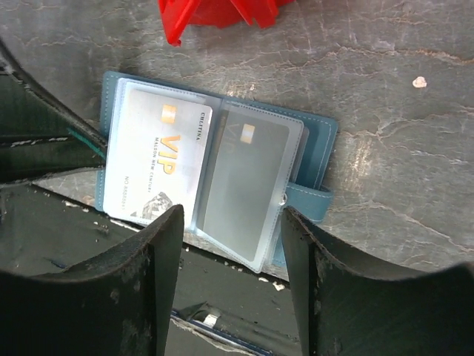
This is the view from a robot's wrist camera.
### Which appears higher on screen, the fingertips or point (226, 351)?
The fingertips

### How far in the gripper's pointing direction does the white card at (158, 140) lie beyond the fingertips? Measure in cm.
6.0 cm

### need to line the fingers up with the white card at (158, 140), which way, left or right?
Left

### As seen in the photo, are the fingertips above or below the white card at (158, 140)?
Below

